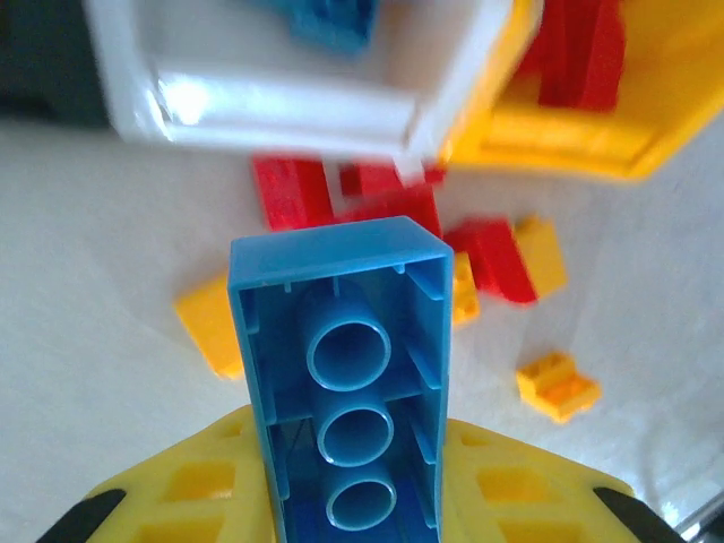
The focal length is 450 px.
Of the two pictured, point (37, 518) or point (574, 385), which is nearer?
point (37, 518)

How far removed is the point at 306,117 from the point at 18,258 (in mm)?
130

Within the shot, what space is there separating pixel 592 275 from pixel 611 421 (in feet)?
0.339

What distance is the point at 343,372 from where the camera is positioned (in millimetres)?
72

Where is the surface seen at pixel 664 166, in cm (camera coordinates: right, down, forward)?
(19.5, -6.7, 27.7)

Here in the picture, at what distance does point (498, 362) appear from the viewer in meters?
0.258

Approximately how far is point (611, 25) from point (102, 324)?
267 millimetres

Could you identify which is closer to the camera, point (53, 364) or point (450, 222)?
point (53, 364)

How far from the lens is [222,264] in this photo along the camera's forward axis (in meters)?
0.203

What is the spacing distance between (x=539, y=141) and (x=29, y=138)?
0.688 feet

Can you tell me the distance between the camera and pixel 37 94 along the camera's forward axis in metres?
0.142

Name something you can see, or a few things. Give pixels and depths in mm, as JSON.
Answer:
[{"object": "white container", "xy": [283, 113], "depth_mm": 162}, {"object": "long blue lego", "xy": [339, 306], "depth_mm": 71}]

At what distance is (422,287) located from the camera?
7.2 cm

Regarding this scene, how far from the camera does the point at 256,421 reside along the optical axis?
67mm

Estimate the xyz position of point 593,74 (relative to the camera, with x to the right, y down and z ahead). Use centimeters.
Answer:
(11.1, -9.2, 20.4)

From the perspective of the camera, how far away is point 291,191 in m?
0.179

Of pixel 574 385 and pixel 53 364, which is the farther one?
pixel 574 385

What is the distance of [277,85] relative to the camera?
16.0 centimetres
